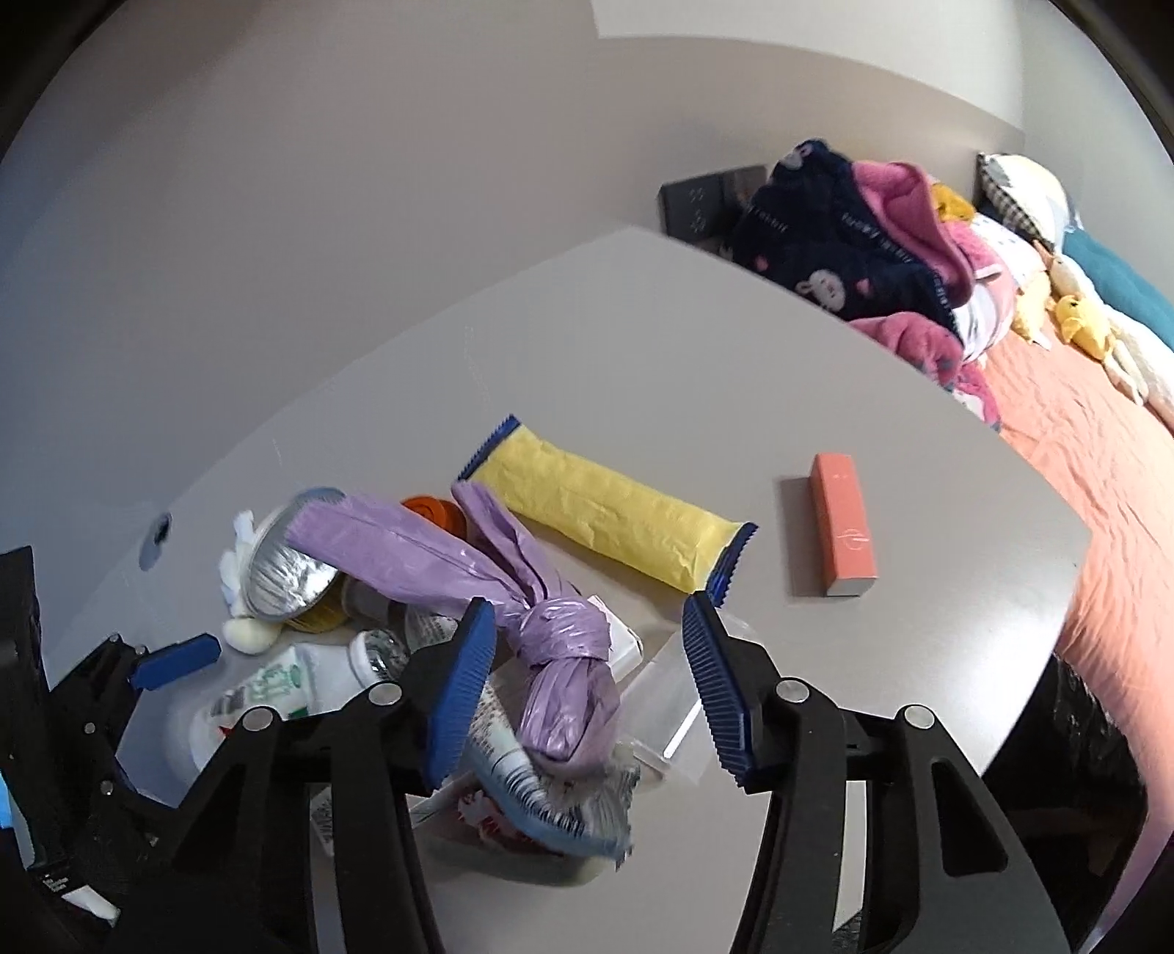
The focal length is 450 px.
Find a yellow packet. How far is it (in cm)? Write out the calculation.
Location: (610, 514)
Edges: (587, 549), (620, 473)
Size in the image = √((620 − 587)² + (549 − 473)²) = 83 px
Physical size ≈ 3.7 cm
Depth = focal length × physical size / size in the image = 450 × 3.7 / 83 = 20.1 cm
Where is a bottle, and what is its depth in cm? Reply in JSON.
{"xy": [287, 690], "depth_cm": 15.6}
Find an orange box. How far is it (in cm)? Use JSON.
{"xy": [844, 525], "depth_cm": 17.0}
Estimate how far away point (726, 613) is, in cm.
17.8
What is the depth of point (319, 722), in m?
0.068
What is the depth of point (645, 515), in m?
0.188
